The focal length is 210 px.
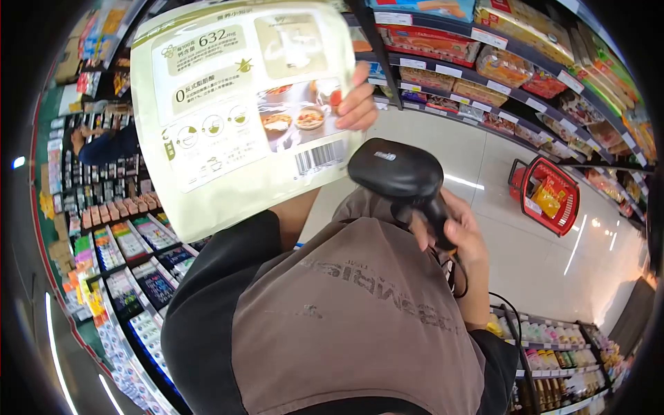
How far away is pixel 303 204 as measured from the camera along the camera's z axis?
335 millimetres

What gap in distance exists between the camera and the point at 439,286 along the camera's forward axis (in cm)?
30.3

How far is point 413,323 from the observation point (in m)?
0.198

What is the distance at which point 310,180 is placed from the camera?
0.237 metres

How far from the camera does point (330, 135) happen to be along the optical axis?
9.14 inches

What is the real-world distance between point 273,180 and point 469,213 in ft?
0.764

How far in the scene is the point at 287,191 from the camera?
0.227 meters

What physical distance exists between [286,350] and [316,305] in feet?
0.158

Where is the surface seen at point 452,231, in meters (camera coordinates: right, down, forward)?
(0.116, 0.011, 0.196)

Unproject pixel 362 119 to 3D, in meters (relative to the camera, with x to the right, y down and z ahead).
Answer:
(0.029, -0.122, 0.235)

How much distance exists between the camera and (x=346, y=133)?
242 mm

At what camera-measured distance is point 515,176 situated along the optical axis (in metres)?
0.904

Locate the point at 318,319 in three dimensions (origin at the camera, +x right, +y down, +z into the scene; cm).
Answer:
(-1.6, 7.7, 15.5)

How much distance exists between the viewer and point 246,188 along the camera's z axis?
0.200 meters

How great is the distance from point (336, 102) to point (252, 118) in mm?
99

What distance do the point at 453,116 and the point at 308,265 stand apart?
1.262 m
